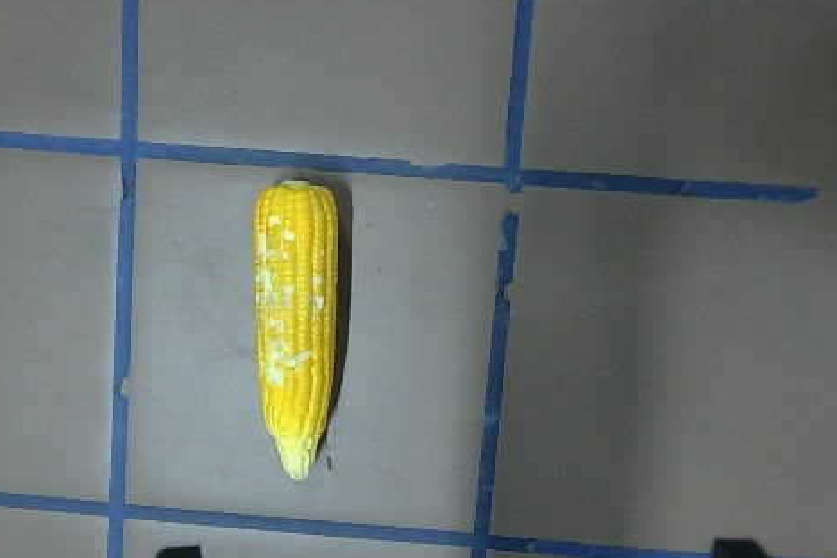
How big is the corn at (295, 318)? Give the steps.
True size ≈ 18.4 cm
Endpoints: (295, 181), (295, 480)
Apparent size = 480 − 181 = 299 px
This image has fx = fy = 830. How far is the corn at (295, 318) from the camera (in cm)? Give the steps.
Depth = focal length × true size ÷ apparent size = 830 × 18.4 ÷ 299 = 51.1 cm
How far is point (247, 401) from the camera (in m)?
0.54
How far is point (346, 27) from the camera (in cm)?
50.4
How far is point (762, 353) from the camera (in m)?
0.52
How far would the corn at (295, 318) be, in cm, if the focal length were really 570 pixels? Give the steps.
Depth = focal length × true size ÷ apparent size = 570 × 18.4 ÷ 299 = 35.1 cm
